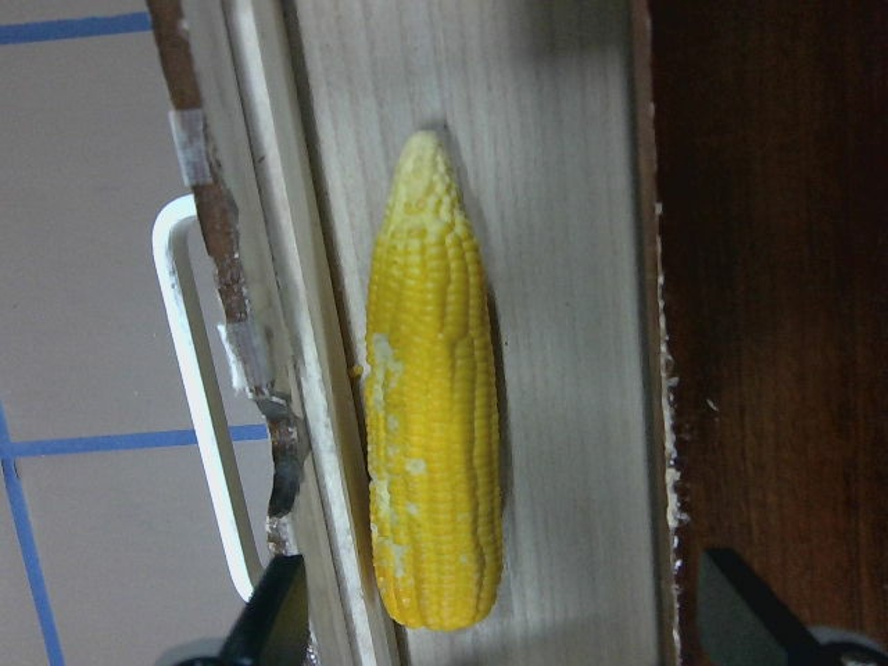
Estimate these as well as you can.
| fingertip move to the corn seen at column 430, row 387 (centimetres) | left by 1.9 / up by 3.3 / forward by 6.1 |
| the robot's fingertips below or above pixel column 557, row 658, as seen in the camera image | above |
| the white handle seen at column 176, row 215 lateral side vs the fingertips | left |
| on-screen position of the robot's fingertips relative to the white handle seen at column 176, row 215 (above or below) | below |
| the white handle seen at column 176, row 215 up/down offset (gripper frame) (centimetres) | up by 9.1 |
